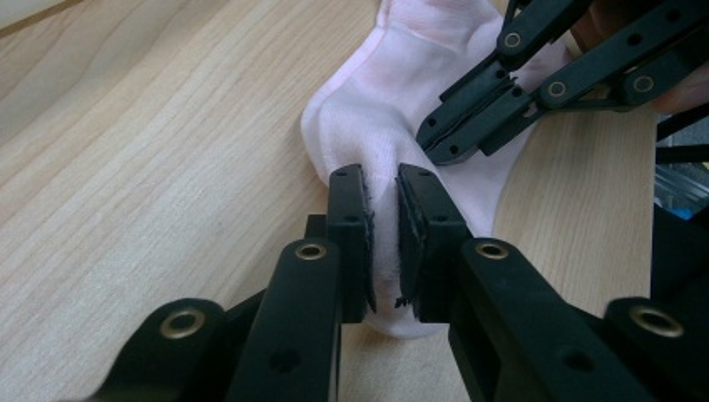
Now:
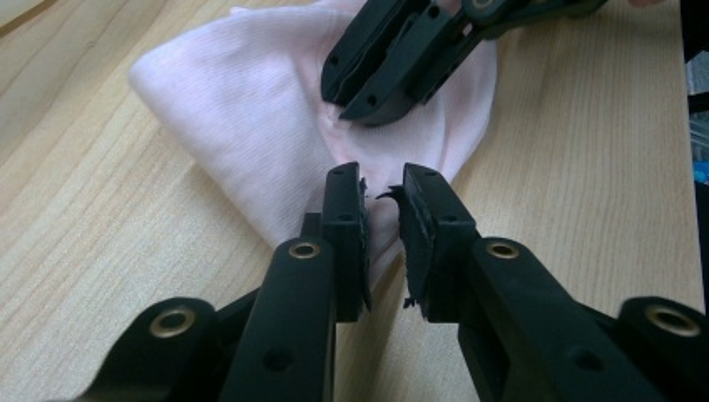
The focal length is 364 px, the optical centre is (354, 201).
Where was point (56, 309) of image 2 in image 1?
[154, 202]
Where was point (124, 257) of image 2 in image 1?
[207, 172]
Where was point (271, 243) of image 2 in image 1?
[329, 175]
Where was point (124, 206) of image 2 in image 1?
[208, 135]
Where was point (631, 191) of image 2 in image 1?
[605, 186]
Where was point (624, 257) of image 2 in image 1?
[594, 232]
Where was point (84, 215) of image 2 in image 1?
[176, 137]
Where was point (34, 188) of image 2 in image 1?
[136, 111]
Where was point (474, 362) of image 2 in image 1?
on the gripper
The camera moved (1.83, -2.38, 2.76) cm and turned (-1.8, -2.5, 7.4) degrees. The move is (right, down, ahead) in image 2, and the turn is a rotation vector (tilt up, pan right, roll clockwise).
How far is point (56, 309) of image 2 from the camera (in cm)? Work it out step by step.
Match in image 1: (154, 202)
Lens distortion: small
With the camera's turn undone = (154, 202) rotated by (1.8, 2.5, -7.4) degrees = (175, 215)
Shift in x = 175 - 56 = 119 px
Pixels from centre = 175 - 354 = -179 px
Depth = (focal length × move right - pixels from centre × move ahead) / shift = (364 × 1.83 - (-179) × 2.76) / 119 = (666.12 - (-494.04)) / 119 = 1160.16 / 119 = 9.7 cm
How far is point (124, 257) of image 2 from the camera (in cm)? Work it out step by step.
Match in image 1: (207, 172)
Lens distortion: small
With the camera's turn undone = (207, 172) rotated by (1.8, 2.5, -7.4) degrees = (222, 179)
Shift in x = 222 - 124 = 98 px
Pixels from centre = 222 - 354 = -132 px
Depth = (focal length × move right - pixels from centre × move ahead) / shift = (364 × 1.83 - (-132) × 2.76) / 98 = (666.12 - (-364.32)) / 98 = 1030.44 / 98 = 10.5 cm
